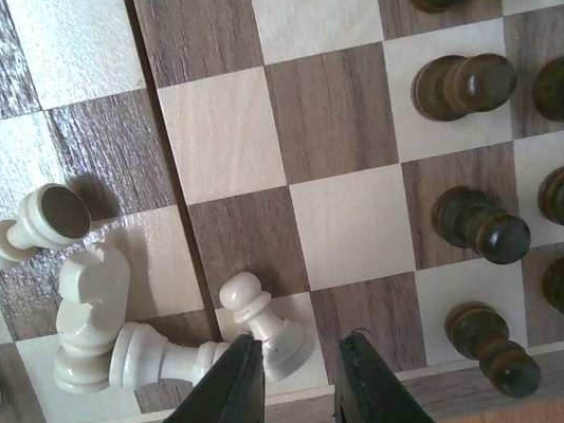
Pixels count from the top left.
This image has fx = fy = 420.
### Give me the depth of the surface at (331, 44).
4.0 inches.

### Give me the depth of the surface at (380, 48).
4.0 inches.

### How far is it from the surface at (380, 48) over to the surface at (195, 348)?
3.6 inches.

### 3 inches — is the surface at (195, 348) closer than that to the camera? Yes or no?
No.

### So how far is the surface at (149, 275) from the surface at (331, 44)?
3.1 inches.

### In this picture, how far from the camera is the surface at (501, 421)?
6.1 inches.

### Which is nearer to the camera, would you say: the surface at (538, 410) or the surface at (149, 275)?
The surface at (149, 275).

